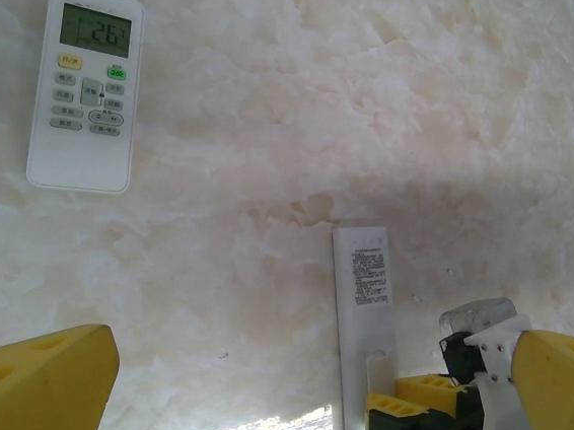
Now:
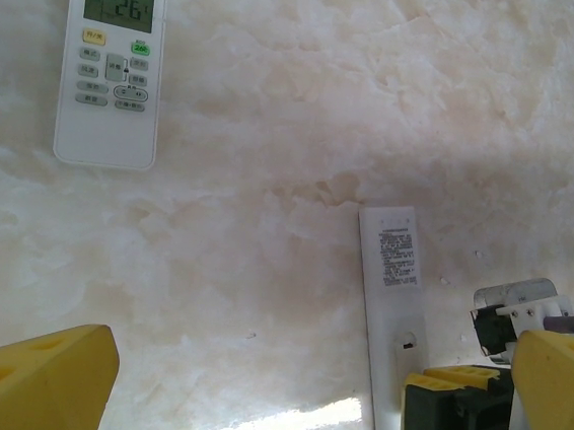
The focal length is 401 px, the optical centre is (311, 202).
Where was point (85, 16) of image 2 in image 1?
[61, 41]
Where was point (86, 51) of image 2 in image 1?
[62, 76]
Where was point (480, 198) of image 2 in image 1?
[453, 217]
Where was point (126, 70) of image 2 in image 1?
[101, 95]
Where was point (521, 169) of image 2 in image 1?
[494, 188]
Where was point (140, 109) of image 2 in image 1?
[115, 133]
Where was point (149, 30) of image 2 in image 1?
[126, 55]
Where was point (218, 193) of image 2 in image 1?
[193, 214]
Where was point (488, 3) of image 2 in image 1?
[464, 26]
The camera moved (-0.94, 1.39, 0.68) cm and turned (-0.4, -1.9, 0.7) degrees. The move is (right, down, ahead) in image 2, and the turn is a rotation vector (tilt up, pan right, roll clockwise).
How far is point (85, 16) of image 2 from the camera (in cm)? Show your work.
Match in image 1: (61, 41)
Lens distortion: small
Corrected for the turn = (61, 41) rotated by (0.4, 1.9, -0.7) degrees = (77, 44)
Parallax in y = 44 - 16 = 28 px
Pixels from centre = 44 - 202 = -158 px
Depth = (focal length · move down - pixels from centre · move ahead) / parallax = (401 · 1.39 - (-158) · 0.68) / 28 = (557.39 - (-107.44)) / 28 = 664.83 / 28 = 23.7 cm
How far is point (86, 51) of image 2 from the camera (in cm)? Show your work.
Match in image 1: (62, 76)
Lens distortion: small
Corrected for the turn = (62, 76) rotated by (0.4, 1.9, -0.7) degrees = (78, 78)
Parallax in y = 78 - 51 = 27 px
Pixels from centre = 78 - 202 = -124 px
Depth = (focal length · move down - pixels from centre · move ahead) / parallax = (401 · 1.39 - (-124) · 0.68) / 27 = (557.39 - (-84.32)) / 27 = 641.71 / 27 = 23.8 cm
